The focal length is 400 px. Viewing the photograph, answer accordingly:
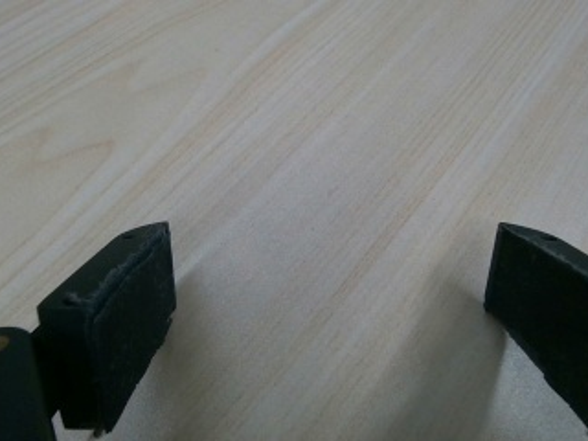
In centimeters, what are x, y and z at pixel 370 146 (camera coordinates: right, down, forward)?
(2.4, -2.4, 12.7)

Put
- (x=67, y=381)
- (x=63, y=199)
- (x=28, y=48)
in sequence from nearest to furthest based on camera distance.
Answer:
(x=67, y=381)
(x=63, y=199)
(x=28, y=48)

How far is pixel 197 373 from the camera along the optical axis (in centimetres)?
9.6

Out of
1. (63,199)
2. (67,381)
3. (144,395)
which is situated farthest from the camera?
(63,199)

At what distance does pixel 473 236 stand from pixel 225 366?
0.08 m

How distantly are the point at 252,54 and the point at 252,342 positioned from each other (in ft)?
0.34

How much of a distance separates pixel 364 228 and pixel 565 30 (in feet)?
0.40

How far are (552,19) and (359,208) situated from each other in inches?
4.73

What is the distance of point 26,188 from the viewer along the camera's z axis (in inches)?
4.72

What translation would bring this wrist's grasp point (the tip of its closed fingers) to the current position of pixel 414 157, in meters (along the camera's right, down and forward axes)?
(0.028, -0.027, 0.011)

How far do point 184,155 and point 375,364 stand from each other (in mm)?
83

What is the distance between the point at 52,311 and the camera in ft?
0.19

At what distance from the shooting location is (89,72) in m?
0.14

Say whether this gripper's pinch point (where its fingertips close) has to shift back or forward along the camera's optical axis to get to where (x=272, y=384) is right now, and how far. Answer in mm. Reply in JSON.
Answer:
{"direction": "back", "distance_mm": 19}

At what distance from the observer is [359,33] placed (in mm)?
153

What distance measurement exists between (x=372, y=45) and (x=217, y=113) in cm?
6.5

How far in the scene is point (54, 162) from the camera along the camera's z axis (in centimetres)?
12.4

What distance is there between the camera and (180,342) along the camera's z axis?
99 millimetres

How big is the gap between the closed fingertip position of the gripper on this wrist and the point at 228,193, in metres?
0.03

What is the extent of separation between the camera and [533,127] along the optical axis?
0.428 feet

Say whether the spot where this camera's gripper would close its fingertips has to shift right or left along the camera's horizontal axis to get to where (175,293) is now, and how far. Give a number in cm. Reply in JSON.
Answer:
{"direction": "left", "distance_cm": 4.0}

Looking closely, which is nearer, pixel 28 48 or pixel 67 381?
pixel 67 381

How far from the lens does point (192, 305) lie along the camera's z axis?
0.339ft

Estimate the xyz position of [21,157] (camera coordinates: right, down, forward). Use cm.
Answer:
(-8.6, -2.0, 12.5)

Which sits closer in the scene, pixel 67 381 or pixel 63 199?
pixel 67 381

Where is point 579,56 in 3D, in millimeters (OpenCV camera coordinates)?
(106, -61, 147)
